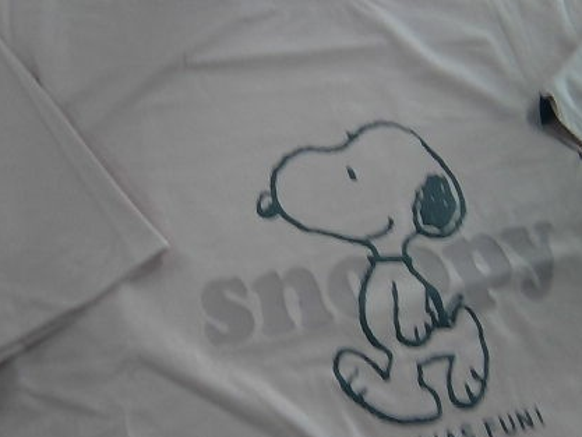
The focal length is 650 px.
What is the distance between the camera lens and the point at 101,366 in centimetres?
30.5

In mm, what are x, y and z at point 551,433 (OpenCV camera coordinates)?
(136, 112, 350)

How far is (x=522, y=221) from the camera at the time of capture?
1.294 ft

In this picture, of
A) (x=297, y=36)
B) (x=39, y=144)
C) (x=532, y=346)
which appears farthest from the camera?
(x=297, y=36)

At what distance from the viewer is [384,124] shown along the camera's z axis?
39.3 centimetres

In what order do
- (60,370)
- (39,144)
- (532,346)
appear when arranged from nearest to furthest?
(60,370)
(39,144)
(532,346)

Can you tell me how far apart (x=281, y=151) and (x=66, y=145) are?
0.388 ft

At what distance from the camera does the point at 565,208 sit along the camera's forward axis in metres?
0.405

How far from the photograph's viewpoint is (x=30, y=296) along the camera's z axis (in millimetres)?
308

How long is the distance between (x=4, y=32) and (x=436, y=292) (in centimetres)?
28.0

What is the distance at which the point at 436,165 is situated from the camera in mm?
393

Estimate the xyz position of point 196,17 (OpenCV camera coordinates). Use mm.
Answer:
(-57, -121, 388)

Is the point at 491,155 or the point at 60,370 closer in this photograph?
the point at 60,370

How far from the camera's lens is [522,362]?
0.361m

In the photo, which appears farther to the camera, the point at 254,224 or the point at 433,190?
the point at 433,190

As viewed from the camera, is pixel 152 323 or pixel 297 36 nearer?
pixel 152 323

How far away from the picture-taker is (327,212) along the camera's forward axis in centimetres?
36.3

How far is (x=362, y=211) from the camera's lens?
369 millimetres

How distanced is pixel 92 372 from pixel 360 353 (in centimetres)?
13.5

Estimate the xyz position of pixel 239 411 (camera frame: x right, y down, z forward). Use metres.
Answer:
(-0.025, 0.093, 0.314)

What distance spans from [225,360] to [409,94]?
0.201 metres

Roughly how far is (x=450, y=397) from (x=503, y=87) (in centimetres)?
20.2

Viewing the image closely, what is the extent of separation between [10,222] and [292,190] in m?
0.150
